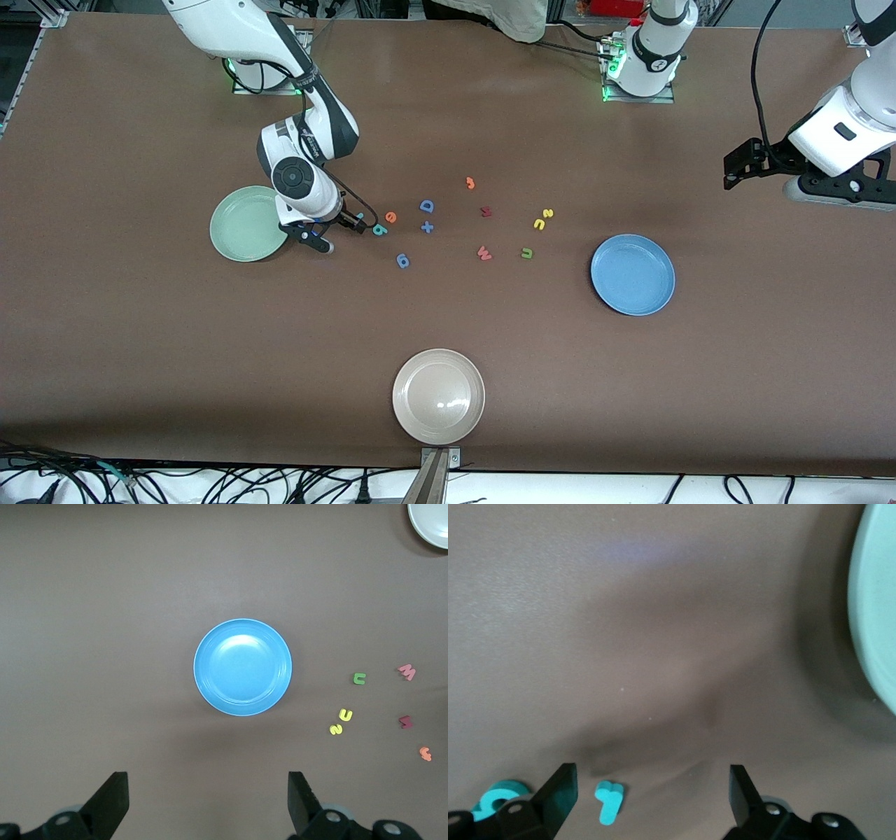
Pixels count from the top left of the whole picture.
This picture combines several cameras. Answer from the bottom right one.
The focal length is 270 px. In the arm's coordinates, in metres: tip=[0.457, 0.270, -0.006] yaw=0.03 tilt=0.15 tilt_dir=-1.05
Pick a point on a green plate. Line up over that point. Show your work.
Green plate: pixel (876, 609)
Spot straight below the gripper: (655, 769)
Offset right in the picture ~ 0.118 m
Offset up in the picture ~ 0.096 m
Picture right, in the arm's axes = (cos(yaw), sin(yaw)) = (cos(0.03), sin(0.03)) = (1.000, 0.030)
Picture up, in the arm's axes = (-sin(yaw), cos(yaw)) = (-0.030, 1.000)
Move = offset right * picture right + offset up * picture up = 0.118 * (1.000, 0.030) + 0.096 * (-0.030, 1.000) = (0.115, 0.100) m
Goal = tip + move = (0.457, 0.270) + (0.115, 0.100) = (0.572, 0.370) m
Length of the move = sqrt(0.115**2 + 0.100**2) = 0.152 m
Lined up before moving (within 0.02 m)? 0.152 >= 0.02, so no
